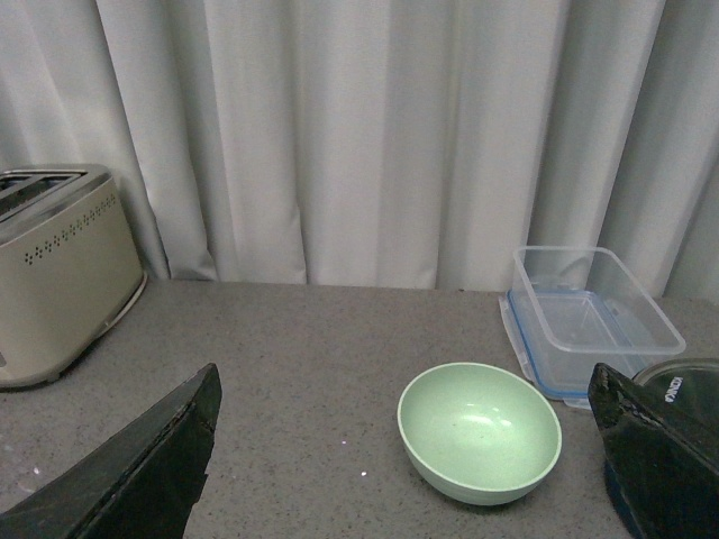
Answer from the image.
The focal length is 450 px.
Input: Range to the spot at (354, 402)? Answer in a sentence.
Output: In camera coordinates, the spot at (354, 402) has a depth of 18.6 in.
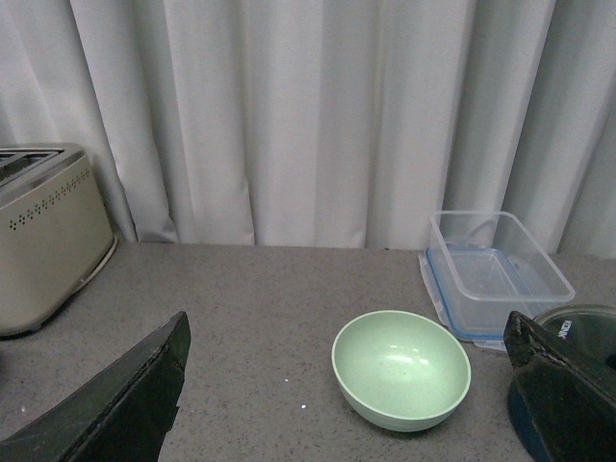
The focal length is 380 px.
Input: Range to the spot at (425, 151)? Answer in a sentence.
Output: In camera coordinates, the spot at (425, 151) has a depth of 22.7 in.
